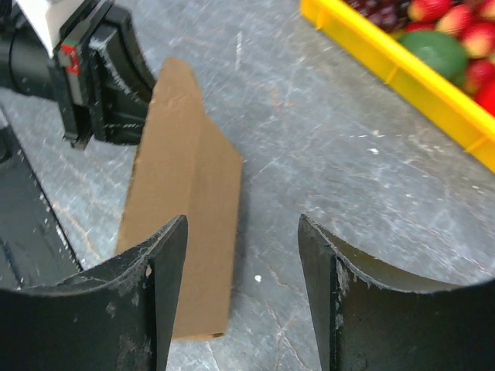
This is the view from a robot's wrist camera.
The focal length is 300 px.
On the screen, which way vertically is the cardboard at (186, 171) from the red fruit at (423, 11)? Up or down?
down

Taking the cardboard at (186, 171) as reference, does the red fruit at (423, 11) lie to the right or left of it in the picture?
right

If the red fruit at (423, 11) were pushed to the cardboard at (186, 171), would it move closer to the viewer or farther from the viewer?
closer

